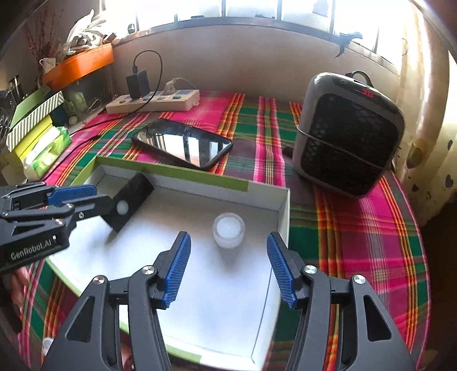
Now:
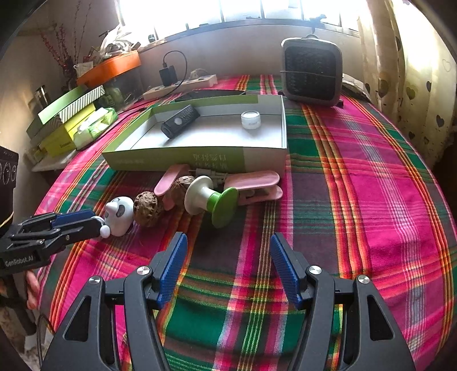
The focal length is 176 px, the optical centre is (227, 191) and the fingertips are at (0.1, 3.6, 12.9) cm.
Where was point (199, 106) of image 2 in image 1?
[156, 174]
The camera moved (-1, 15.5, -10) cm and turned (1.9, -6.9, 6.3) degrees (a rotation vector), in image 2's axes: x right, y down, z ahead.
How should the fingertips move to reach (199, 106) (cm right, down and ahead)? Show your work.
In image 1: (156, 174)
Lens distortion: too large to triangulate
Depth: about 27.5 cm
Right of the camera: about -4.7 cm
Down from the camera: about -14.5 cm
Offset = (right, down, depth) - fingertips = (-4.7, -14.5, 27.5) - (0.1, 3.6, 12.9) = (-4.8, -18.1, 14.6) cm
Between the fingers? no
